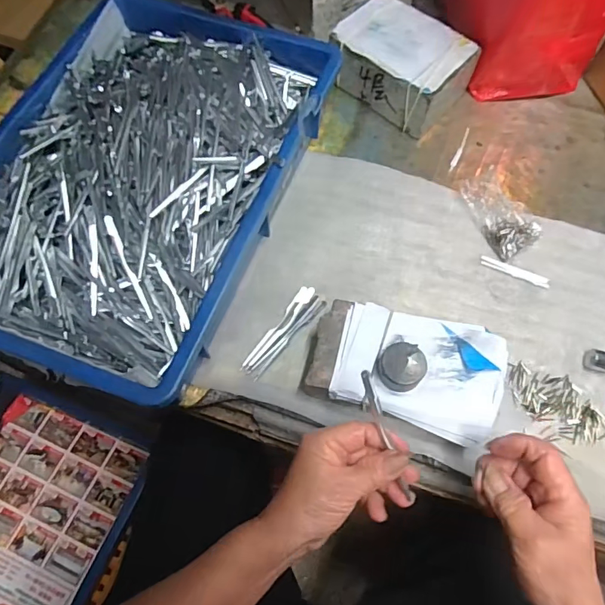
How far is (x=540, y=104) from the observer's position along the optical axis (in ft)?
1.919

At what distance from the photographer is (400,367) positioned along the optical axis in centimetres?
37.7

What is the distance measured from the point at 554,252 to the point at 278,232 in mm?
292

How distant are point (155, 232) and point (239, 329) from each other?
120mm

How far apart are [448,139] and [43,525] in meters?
0.725

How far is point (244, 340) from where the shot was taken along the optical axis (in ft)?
1.468

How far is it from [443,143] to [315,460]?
0.416 m

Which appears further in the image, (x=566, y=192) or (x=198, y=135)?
(x=566, y=192)

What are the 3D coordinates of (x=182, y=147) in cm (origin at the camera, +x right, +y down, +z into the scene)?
(-11.5, -14.7, 46.1)

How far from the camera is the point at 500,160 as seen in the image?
54.2 centimetres

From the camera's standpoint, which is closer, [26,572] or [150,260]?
[150,260]

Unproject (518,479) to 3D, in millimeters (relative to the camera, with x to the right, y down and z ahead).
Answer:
(153, 126, 313)

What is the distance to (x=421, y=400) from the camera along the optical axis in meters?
0.385

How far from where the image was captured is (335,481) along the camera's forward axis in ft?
0.998

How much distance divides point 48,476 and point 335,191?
0.555 m

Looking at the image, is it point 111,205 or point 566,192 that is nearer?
point 111,205

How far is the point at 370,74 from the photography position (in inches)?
21.39

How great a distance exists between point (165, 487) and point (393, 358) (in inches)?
14.04

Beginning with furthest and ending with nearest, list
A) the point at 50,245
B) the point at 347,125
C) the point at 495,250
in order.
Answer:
the point at 347,125 > the point at 495,250 > the point at 50,245

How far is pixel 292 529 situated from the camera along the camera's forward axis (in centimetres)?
29.1

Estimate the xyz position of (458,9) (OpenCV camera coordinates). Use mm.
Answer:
(182, -338, 574)

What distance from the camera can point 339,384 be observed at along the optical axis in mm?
392

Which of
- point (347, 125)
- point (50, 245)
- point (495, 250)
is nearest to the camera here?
point (50, 245)
